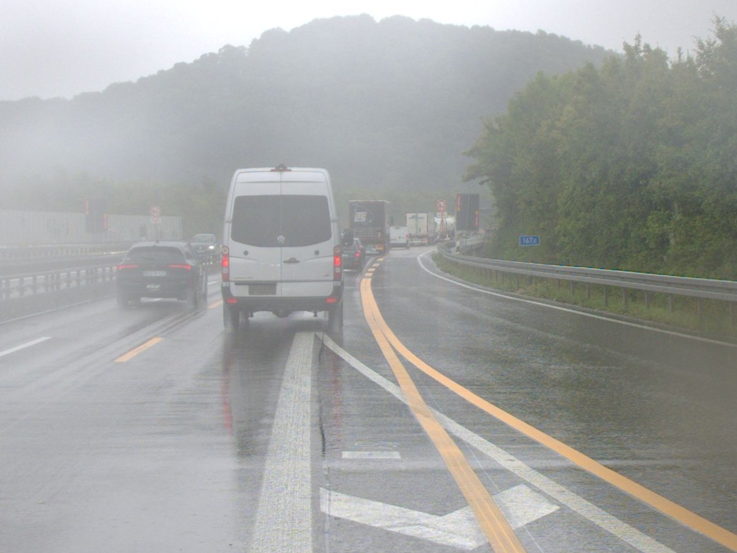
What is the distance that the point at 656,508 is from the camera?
1075cm

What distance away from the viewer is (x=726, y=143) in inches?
1840

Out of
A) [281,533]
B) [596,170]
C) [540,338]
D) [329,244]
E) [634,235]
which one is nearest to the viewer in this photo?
[281,533]

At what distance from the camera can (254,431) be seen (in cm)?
2993

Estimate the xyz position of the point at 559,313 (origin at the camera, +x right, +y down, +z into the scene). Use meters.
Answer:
(5.14, 1.00, 51.36)

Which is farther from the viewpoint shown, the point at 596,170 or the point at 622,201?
the point at 596,170

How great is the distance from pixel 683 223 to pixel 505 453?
35550mm

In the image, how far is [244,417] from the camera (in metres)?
30.0

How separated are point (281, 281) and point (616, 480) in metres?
18.2

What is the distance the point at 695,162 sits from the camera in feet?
170

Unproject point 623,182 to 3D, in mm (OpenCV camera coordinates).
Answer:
(7895, -2894, 59146)

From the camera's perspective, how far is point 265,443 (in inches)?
1175

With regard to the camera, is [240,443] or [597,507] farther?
[240,443]

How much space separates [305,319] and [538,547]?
2062 cm

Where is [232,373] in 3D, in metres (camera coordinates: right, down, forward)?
(-2.16, 1.54, 30.17)

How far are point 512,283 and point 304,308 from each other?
26414mm

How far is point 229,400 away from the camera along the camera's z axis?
30.0 meters

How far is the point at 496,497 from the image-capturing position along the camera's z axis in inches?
444

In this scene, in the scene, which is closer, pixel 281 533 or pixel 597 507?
pixel 281 533

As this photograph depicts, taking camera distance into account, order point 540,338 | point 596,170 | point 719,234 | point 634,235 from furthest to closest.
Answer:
point 596,170 → point 634,235 → point 540,338 → point 719,234

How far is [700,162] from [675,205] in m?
1.90

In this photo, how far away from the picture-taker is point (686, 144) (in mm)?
52048

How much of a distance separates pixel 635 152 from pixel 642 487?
4677cm
